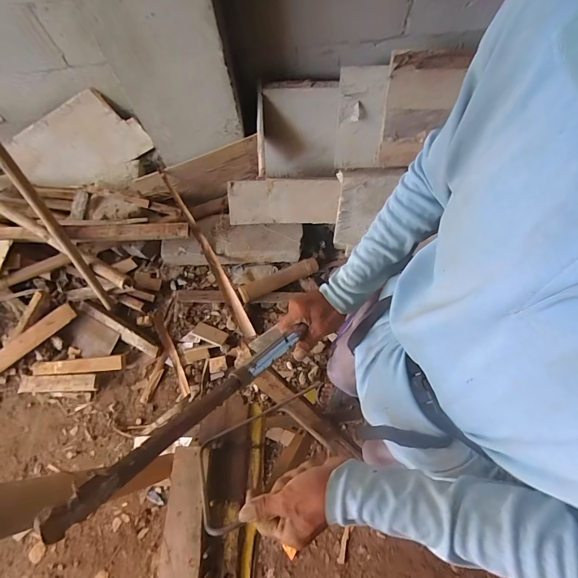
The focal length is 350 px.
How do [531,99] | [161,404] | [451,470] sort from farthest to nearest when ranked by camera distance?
1. [161,404]
2. [451,470]
3. [531,99]

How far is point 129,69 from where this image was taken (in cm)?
109.7

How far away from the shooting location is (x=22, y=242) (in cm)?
144.3

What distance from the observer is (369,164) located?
1448 millimetres

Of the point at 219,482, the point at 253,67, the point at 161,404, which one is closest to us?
the point at 219,482

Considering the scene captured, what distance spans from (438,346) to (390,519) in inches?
6.82

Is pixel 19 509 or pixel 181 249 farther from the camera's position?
pixel 181 249

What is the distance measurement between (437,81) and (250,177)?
77.8 centimetres

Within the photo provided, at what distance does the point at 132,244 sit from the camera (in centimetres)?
151.4

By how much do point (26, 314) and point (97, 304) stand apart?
27.8cm

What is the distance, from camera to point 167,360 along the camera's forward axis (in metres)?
1.431

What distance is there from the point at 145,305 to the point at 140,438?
0.531m

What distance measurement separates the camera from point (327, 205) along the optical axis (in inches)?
56.47

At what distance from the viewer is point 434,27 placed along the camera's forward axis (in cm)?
124.6

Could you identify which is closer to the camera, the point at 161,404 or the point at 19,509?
the point at 19,509

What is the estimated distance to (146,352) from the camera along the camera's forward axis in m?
1.408

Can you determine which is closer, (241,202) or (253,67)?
(253,67)

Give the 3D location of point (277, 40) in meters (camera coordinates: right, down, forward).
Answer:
(-0.038, -0.793, 1.163)

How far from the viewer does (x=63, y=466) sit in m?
1.315

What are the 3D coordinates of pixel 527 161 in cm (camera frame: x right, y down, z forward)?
(14.8, -7.9, 22.3)

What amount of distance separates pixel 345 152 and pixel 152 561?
1684 mm

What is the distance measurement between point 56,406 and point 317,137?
4.868 feet

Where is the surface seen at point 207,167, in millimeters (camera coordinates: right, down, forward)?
(-332, -488, 1444)
